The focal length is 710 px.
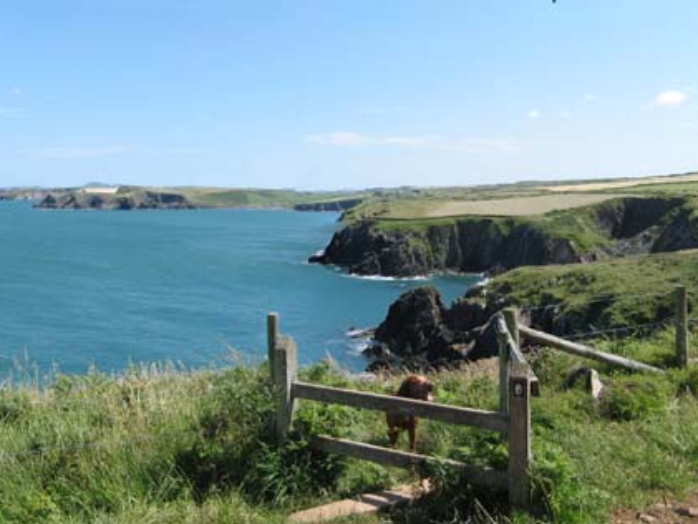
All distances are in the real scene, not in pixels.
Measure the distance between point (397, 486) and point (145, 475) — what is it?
2761 millimetres

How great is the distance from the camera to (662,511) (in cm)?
721

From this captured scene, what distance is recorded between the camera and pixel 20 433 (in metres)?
8.08

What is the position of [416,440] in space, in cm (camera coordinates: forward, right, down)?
(883, 81, 219)

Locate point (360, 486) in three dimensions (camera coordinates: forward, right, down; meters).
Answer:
(7.82, 0.11, 2.46)

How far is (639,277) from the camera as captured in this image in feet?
187

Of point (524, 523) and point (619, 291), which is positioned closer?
point (524, 523)

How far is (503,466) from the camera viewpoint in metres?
7.04

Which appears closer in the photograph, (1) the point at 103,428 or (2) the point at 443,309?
(1) the point at 103,428

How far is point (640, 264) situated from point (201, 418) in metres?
60.3

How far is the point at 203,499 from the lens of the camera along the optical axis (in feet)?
24.5

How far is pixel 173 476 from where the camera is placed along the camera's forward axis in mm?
7723

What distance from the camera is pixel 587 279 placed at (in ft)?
192

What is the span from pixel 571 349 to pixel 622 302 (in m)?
38.3

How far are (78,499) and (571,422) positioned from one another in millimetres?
6366

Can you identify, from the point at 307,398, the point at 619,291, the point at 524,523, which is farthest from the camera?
the point at 619,291

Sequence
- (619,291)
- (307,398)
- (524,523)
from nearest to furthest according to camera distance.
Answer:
(524,523) < (307,398) < (619,291)

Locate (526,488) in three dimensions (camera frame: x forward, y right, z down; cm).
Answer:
(683, 163, 211)

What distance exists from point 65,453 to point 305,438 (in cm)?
274

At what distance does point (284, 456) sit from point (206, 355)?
39.3 meters

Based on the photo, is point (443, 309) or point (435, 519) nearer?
point (435, 519)

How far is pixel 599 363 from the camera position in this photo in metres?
13.2

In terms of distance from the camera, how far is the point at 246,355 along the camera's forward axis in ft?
39.0
